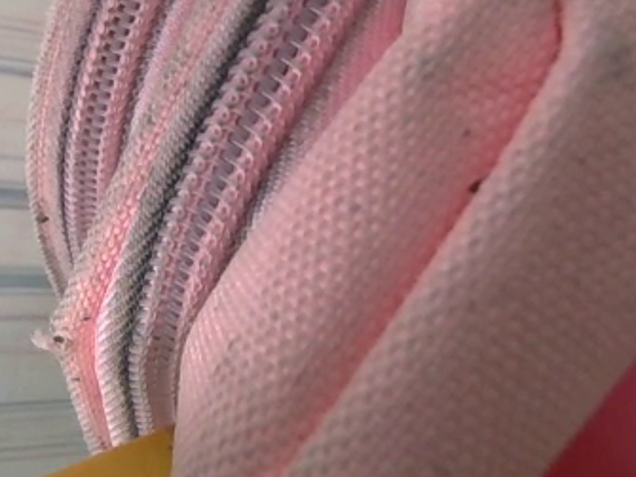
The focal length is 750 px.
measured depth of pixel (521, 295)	59 mm
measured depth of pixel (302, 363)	62 mm
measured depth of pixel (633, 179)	59 mm
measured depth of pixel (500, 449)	60 mm
